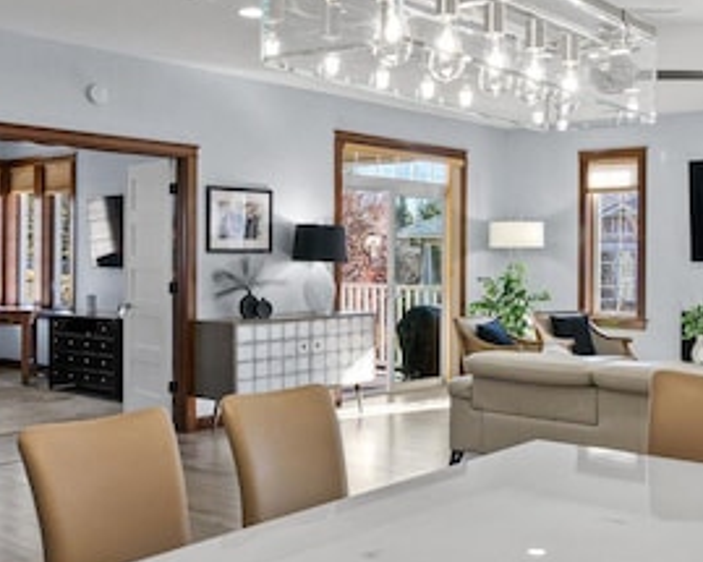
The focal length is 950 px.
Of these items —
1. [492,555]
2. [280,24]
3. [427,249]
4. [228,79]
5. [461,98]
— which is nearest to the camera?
[492,555]

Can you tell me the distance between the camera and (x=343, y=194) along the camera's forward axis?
8323 mm

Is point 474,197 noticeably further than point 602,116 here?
Yes

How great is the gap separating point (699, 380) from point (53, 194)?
832cm

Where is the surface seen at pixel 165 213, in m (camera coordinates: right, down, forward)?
(-1.35, -0.50, 7.09)

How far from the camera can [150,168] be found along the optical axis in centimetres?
728

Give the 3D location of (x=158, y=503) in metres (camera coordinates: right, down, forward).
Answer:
(-0.45, 0.52, 2.31)

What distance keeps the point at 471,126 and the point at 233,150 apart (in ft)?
10.3

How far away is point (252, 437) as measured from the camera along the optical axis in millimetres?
2557

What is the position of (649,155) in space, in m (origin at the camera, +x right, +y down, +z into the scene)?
(2.86, -1.21, 8.94)

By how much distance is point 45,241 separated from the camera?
10398 millimetres

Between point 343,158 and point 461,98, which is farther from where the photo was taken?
point 343,158

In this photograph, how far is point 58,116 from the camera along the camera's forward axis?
242 inches

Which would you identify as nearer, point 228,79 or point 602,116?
point 602,116

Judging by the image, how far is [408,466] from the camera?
5892 mm

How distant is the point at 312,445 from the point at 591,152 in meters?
7.27

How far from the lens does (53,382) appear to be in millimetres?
9416

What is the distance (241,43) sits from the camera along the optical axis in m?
6.04

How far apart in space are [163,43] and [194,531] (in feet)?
10.4

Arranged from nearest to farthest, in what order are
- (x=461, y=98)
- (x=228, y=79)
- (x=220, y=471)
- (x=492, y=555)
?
1. (x=492, y=555)
2. (x=461, y=98)
3. (x=220, y=471)
4. (x=228, y=79)

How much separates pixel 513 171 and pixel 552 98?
6.61 metres

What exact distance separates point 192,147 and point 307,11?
15.0 feet

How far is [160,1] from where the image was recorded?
512 cm
